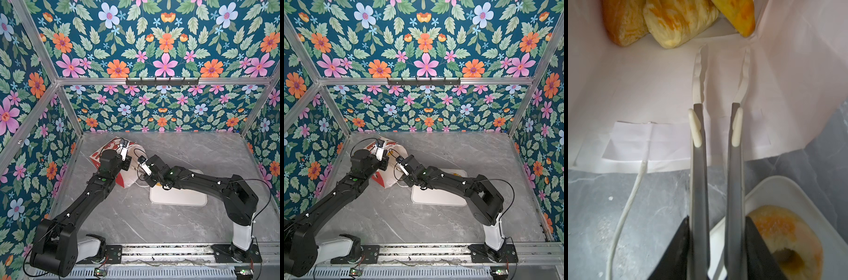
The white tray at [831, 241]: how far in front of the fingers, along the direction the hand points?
about 5.3 cm
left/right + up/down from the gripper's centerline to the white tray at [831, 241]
14.0 cm to the right, 10.7 cm down
